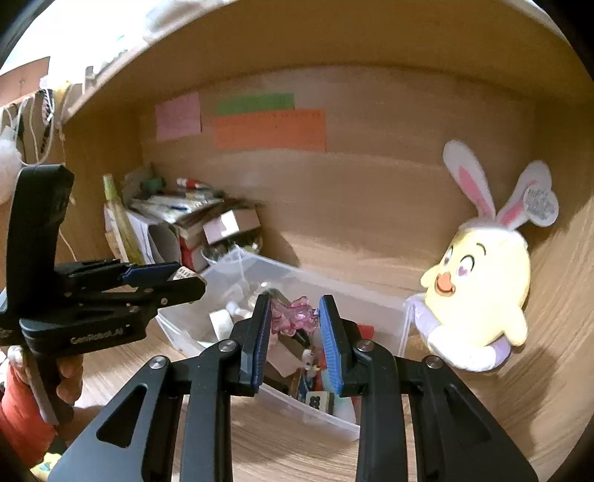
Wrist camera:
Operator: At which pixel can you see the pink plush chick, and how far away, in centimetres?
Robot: pink plush chick not found
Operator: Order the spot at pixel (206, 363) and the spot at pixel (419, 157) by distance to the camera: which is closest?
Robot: the spot at pixel (206, 363)
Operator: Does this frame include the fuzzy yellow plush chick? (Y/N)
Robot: Y
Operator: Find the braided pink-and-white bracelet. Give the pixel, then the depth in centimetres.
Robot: not in view
